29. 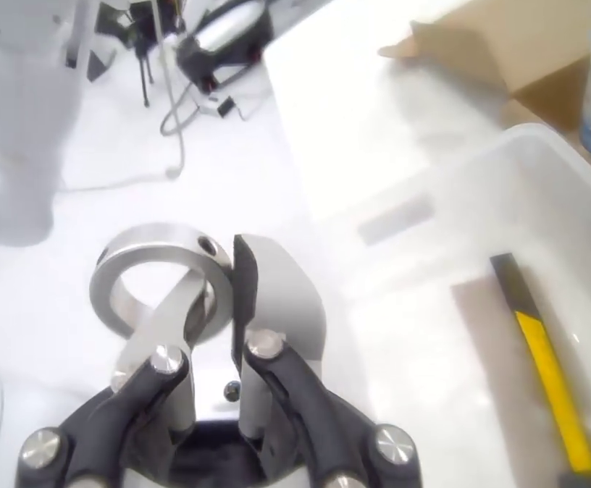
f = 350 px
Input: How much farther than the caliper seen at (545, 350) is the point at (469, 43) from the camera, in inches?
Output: about 3.2 inches
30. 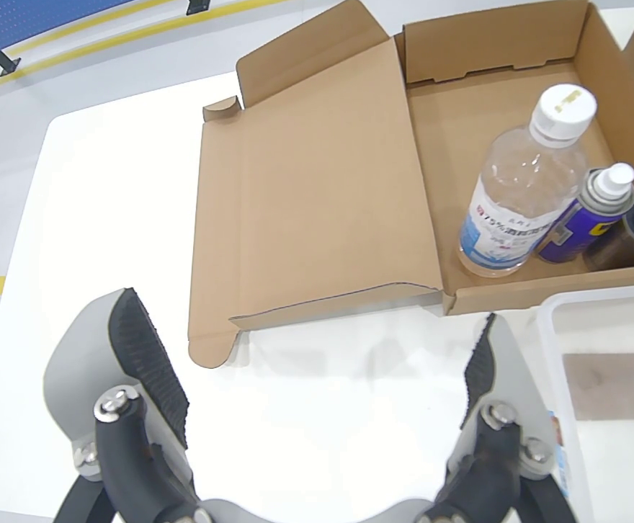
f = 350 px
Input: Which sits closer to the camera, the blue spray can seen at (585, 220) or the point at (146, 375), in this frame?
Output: the point at (146, 375)
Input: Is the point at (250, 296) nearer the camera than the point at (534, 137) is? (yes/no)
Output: no
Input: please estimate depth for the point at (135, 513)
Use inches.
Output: about 2.4 inches
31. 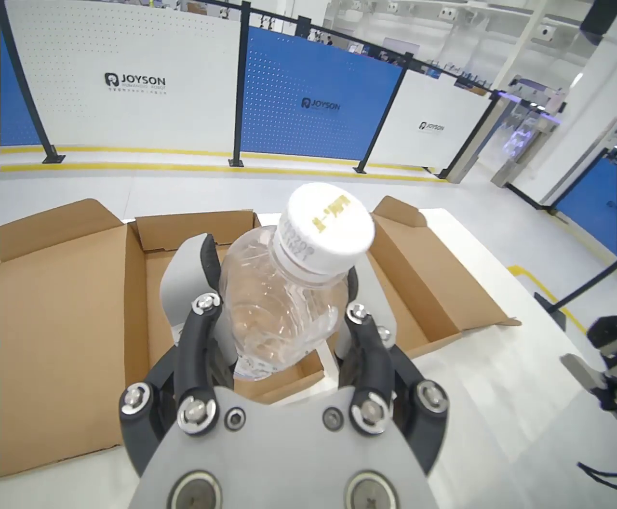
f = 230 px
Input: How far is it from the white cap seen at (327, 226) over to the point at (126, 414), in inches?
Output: about 3.4 inches
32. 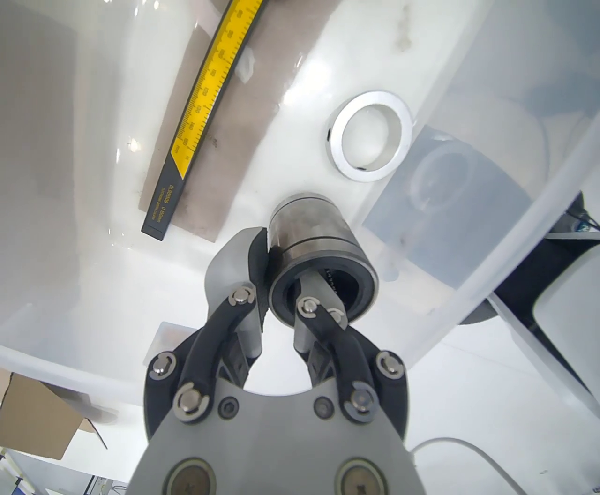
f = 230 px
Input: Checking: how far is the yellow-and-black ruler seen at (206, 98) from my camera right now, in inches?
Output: about 4.8 inches
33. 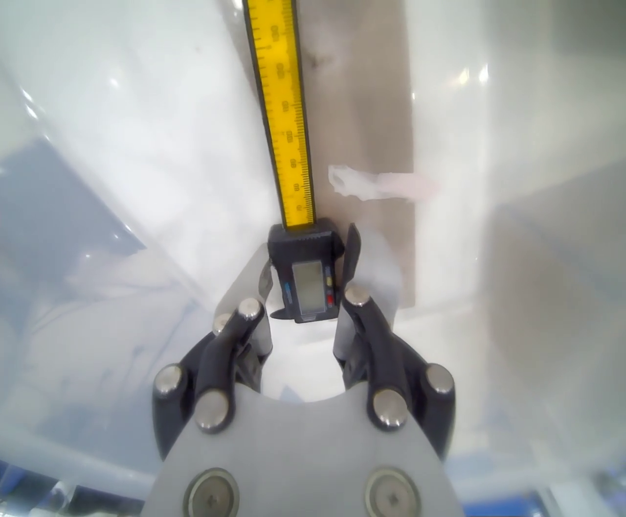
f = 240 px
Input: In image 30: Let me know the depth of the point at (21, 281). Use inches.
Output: about 18.8 inches
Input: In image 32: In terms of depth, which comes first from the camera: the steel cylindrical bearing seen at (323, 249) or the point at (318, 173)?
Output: the steel cylindrical bearing seen at (323, 249)
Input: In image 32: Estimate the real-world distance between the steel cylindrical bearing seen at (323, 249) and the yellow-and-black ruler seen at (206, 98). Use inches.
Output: about 4.2 inches
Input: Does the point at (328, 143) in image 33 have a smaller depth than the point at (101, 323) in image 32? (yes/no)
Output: yes
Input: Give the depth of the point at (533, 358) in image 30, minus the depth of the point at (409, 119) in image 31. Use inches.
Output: -88.4 inches
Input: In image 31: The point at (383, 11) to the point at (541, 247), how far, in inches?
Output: about 125.9 inches
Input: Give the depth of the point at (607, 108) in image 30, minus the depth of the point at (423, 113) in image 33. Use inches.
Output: 10.7 inches
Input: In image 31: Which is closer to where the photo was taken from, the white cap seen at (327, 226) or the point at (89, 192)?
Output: the white cap seen at (327, 226)
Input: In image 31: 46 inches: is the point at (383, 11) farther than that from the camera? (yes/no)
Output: yes
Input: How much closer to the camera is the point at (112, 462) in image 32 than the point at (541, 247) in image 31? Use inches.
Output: 88.2 inches
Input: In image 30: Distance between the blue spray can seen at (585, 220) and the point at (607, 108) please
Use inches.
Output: about 7.5 inches
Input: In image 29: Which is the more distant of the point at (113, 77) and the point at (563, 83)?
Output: the point at (113, 77)
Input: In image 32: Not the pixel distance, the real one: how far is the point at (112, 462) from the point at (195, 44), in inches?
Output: about 26.5 inches
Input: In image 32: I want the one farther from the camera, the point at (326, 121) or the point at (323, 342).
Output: the point at (326, 121)
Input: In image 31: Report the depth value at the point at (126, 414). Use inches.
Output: about 2.6 inches
